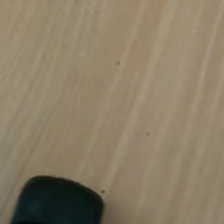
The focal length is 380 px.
Q: Relative to the camera, is pixel x=195, y=218 nearer than the small black toy car @ x=52, y=206? Answer yes or no.
A: No.
Q: Relative to the camera, is pixel x=181, y=157 nearer than pixel x=41, y=192? Answer yes or no.
A: No.
Q: I want to know how far pixel x=140, y=84 is from the camera.
A: Around 144 mm.
Q: What is the direct line distance between pixel x=195, y=218 and the small black toy car @ x=52, y=206?
A: Around 51 mm.
Q: Quick one: depth of pixel x=86, y=83?
A: Around 142 mm.
Q: What distance separates pixel x=13, y=67 from the camera?
A: Around 142 mm.
Q: Say the depth of pixel x=192, y=48.
A: Around 151 mm.
Q: Say how far pixel x=140, y=84 is from pixel x=41, y=192.
A: Around 59 mm.
